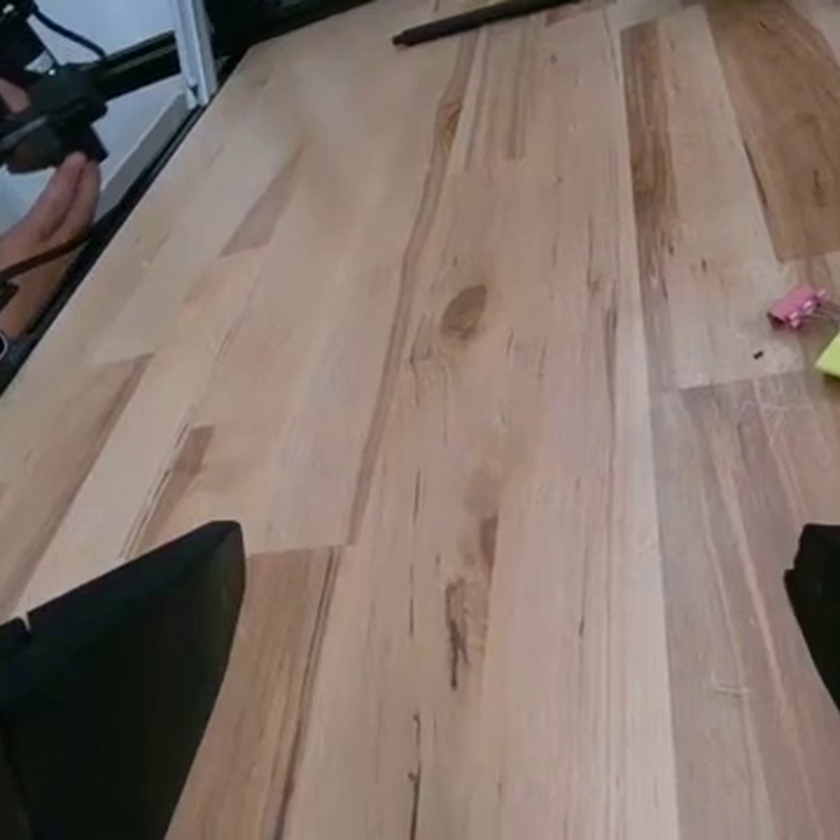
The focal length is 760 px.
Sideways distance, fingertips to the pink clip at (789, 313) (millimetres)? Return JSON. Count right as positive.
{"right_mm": 89}

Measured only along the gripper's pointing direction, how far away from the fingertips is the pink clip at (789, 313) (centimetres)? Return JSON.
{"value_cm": 12.5}

